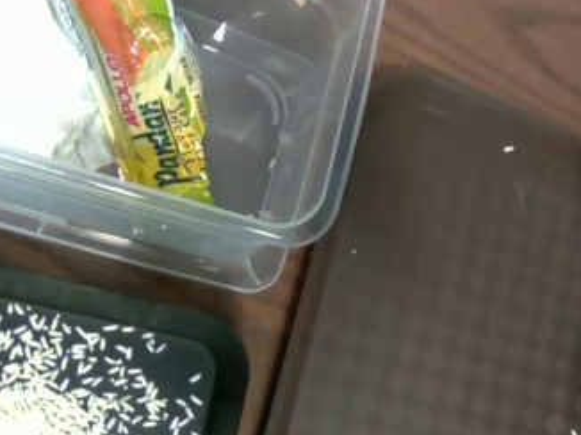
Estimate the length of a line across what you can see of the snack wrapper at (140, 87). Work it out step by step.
True span ≈ 4.9 cm
Endpoints: (98, 105), (195, 64)
Span in pixels = sqrt((195 - 98)^2 + (105 - 64)^2) = 105 px
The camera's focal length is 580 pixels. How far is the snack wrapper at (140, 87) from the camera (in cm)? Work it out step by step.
Distance from the camera = focal length * true span / span in pixels = 580 * 4.9 / 105 = 27.1 cm
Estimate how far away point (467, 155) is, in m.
0.36
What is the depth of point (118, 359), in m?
0.28
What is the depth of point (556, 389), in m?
0.35
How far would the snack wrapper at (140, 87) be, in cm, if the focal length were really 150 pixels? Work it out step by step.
Distance from the camera = focal length * true span / span in pixels = 150 * 4.9 / 105 = 7.0 cm
